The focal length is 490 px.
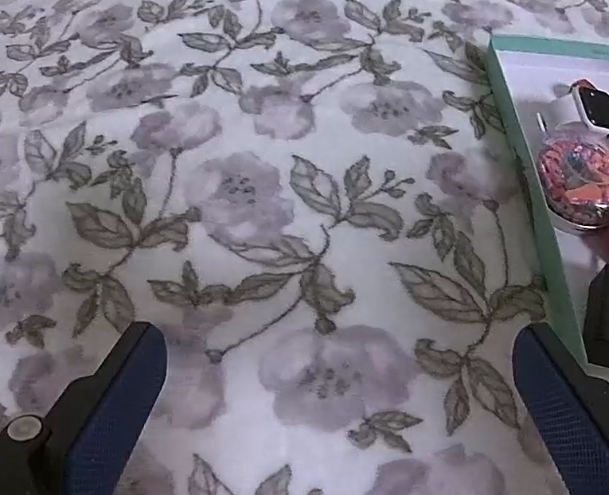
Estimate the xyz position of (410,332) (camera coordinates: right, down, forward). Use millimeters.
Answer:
(56, 46, 258)

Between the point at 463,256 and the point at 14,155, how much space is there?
13.28 inches

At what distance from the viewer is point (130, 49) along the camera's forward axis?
1.294 feet

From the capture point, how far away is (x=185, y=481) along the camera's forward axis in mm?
222

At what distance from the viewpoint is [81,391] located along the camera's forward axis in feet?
0.286

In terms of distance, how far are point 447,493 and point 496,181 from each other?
0.647ft

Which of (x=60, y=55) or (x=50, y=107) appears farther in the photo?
(x=60, y=55)

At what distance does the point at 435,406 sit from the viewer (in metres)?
0.236

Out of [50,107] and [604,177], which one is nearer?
[604,177]

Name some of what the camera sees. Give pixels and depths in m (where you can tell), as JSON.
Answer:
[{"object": "shallow teal-rimmed tray", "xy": [505, 83]}, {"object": "bedspread", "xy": [179, 166], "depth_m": 0.324}]

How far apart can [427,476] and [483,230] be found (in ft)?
0.492

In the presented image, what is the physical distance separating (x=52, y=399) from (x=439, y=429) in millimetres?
210

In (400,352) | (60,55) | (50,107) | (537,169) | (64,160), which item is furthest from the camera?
(60,55)

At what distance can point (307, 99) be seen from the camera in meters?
0.350

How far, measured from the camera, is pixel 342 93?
351 mm

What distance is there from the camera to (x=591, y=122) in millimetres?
266

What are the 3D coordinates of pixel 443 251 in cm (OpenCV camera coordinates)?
(8.2, 0.3, 28.1)

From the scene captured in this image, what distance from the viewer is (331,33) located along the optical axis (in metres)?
0.389
